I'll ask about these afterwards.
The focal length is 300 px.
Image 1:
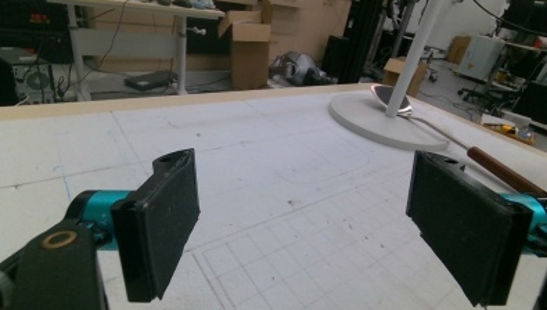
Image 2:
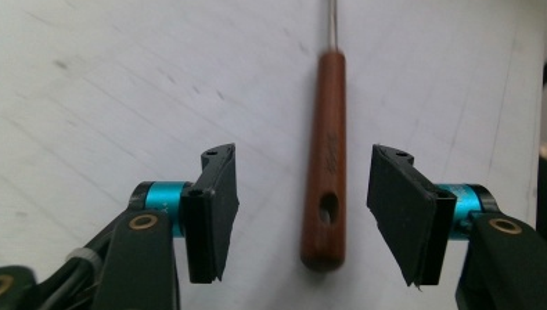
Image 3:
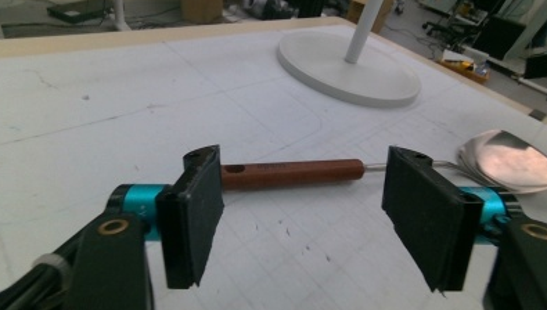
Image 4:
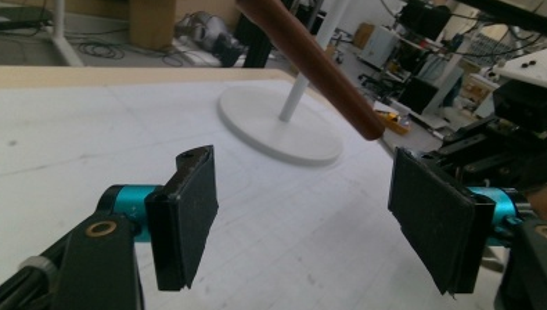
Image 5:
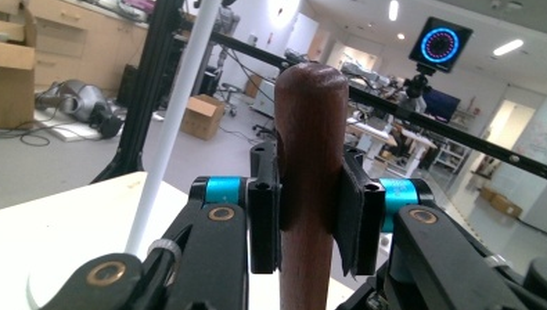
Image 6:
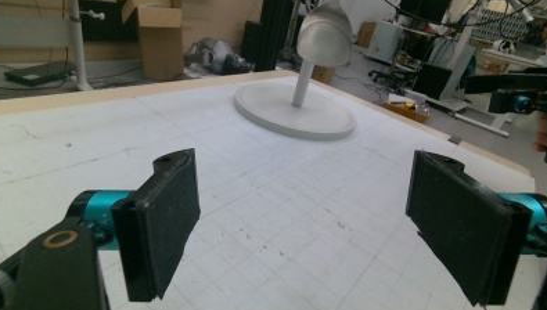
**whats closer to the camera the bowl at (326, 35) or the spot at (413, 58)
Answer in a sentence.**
The bowl at (326, 35) is the nearer one.

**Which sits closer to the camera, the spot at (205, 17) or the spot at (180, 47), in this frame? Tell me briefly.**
the spot at (180, 47)

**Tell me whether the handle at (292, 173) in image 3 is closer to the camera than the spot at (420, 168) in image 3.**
No

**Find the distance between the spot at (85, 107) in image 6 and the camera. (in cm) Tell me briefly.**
Roughly 38.2 centimeters from the viewpoint.

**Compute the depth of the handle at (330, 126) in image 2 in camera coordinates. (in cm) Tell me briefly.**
15.7 centimeters or so.

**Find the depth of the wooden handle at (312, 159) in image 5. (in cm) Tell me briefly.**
Estimated at 8.7 centimeters.

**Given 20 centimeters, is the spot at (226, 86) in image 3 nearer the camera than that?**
No

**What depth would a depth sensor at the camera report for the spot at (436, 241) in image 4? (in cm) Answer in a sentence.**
The camera is 7.9 centimeters from the spot at (436, 241) in image 4.

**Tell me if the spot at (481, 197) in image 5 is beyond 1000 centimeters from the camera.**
No

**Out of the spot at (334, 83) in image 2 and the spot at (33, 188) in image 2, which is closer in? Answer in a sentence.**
It looks like the spot at (33, 188) in image 2 is nearer.

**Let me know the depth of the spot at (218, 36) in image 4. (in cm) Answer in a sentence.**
I'd estimate 241.0 centimeters.

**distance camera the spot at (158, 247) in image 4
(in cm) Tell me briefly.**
Approximately 7.2 centimeters.

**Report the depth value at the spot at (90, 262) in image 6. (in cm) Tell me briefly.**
Roughly 5.3 centimeters from the viewpoint.

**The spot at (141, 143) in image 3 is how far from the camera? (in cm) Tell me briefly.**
Estimated at 23.5 centimeters.

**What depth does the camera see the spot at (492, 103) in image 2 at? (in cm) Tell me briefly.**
Estimated at 20.8 centimeters.

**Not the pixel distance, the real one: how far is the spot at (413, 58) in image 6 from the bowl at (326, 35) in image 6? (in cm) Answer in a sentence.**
I get 390.5 centimeters.

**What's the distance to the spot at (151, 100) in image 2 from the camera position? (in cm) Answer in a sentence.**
It's 16.2 centimeters away.

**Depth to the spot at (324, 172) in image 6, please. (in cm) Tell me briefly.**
36.2 centimeters, roughly.

